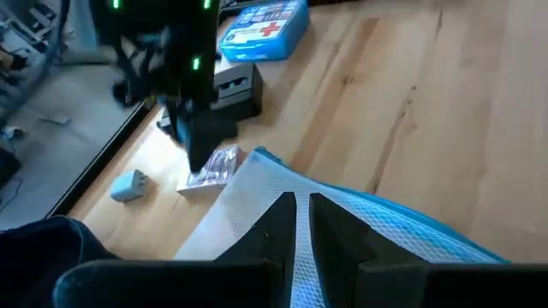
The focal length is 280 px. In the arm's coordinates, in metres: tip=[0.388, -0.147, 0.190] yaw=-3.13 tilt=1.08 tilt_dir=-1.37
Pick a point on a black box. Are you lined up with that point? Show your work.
Black box: at (241, 85)
Spot straight below the gripper: (362, 306)
Gap right in the picture ≈ -0.123 m
Gap up in the picture ≈ 0.322 m
Picture right, in the arm's axes = (cos(yaw), sin(yaw)) = (cos(-3.13), sin(-3.13)) = (-1.000, -0.012)
Picture up, in the arm's axes = (-sin(yaw), cos(yaw)) = (0.012, -1.000)
Move = gap right × picture right + gap up × picture up = -0.123 × (-1.000, -0.012) + 0.322 × (0.012, -1.000) = (0.127, -0.321) m
New position = tip + move = (0.388, -0.147) + (0.127, -0.321) = (0.515, -0.468) m
Distance to move = √(0.127² + (-0.321)²) = 0.345 m
Lined up (within 0.02 m)? 0.345 ≥ 0.02, so no
